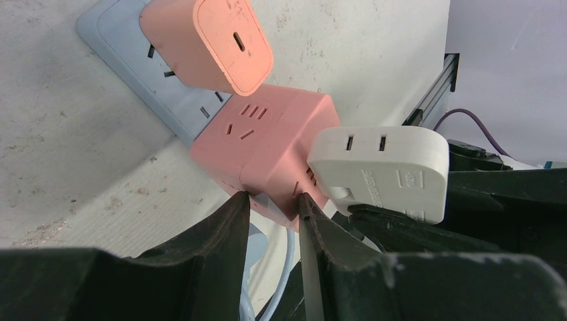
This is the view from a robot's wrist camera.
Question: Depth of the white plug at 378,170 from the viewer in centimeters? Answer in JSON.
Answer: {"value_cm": 11.5}

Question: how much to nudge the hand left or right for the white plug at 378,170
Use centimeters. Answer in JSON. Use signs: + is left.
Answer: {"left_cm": -4.4}

